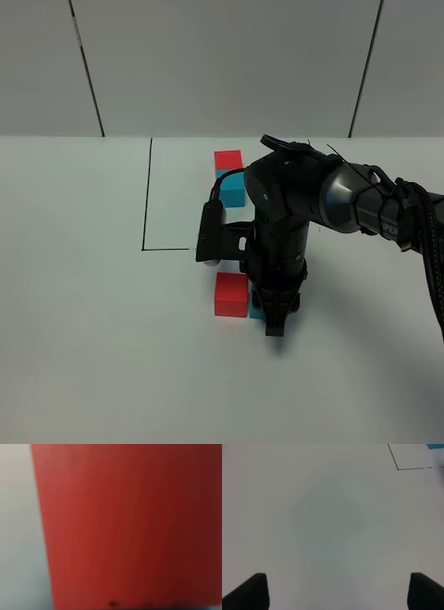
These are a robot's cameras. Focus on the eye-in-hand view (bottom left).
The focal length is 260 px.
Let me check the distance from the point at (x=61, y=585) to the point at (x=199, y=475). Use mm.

47 millimetres

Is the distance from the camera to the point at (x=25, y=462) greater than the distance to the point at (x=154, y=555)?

Yes

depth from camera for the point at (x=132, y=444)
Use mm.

61 millimetres

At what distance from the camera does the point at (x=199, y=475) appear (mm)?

64 millimetres

